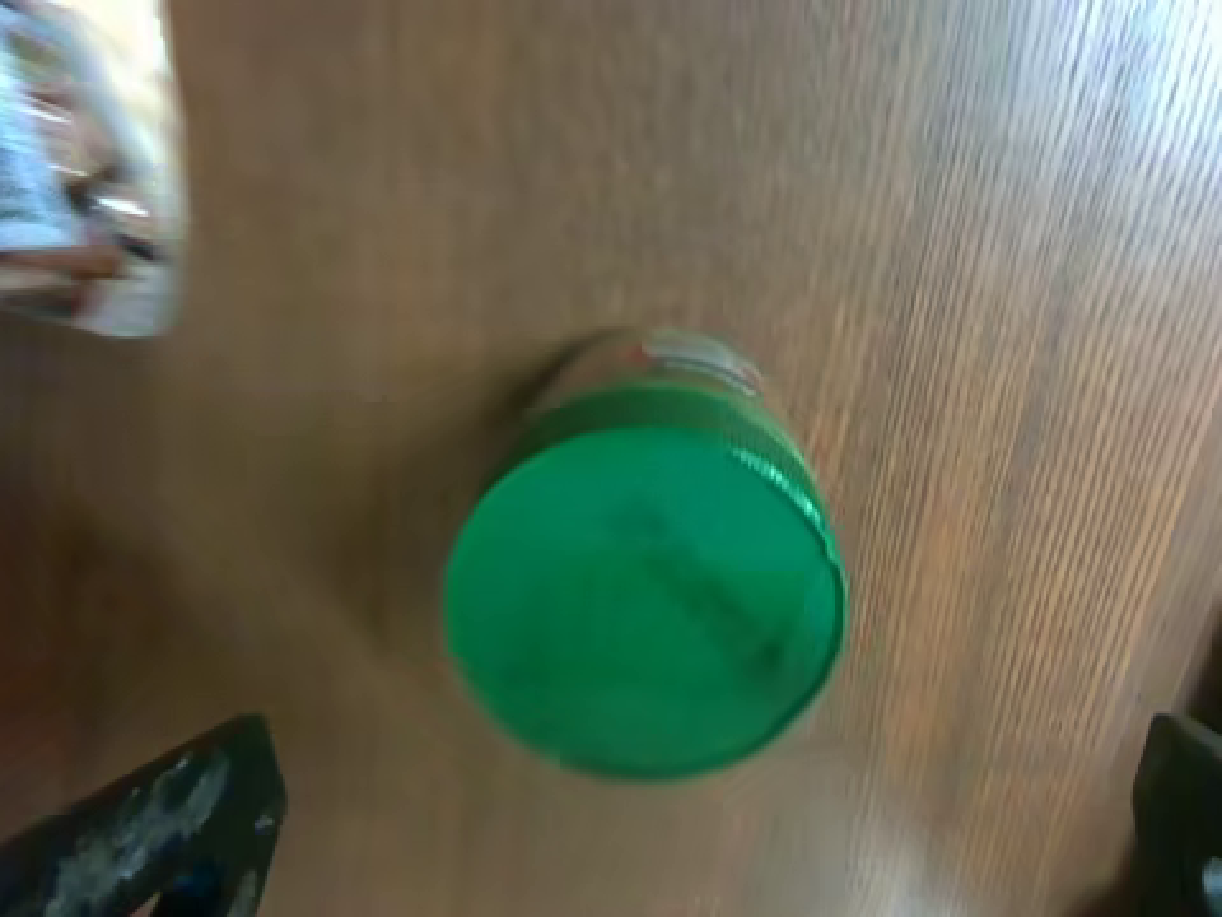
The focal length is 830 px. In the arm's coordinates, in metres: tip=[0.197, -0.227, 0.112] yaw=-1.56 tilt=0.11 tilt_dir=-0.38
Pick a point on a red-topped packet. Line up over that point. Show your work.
Red-topped packet: at (47, 189)
Where the gripper would land: (705, 588)
Gap right in the picture ≈ -0.119 m
Gap up in the picture ≈ 0.061 m
Picture right, in the arm's axes = (cos(yaw), sin(yaw)) = (cos(-1.56), sin(-1.56)) = (0.011, -1.000)
Picture up, in the arm's axes = (-sin(yaw), cos(yaw)) = (1.000, 0.011)
Move = gap right × picture right + gap up × picture up = -0.119 × (0.011, -1.000) + 0.061 × (1.000, 0.011) = (0.060, 0.120) m
New position = tip + move = (0.197, -0.227) + (0.060, 0.120) = (0.257, -0.107) m
Length of the move = √(0.060² + 0.120²) = 0.134 m
Lined up before moving (within 0.02 m)? 0.134 ≥ 0.02, so no
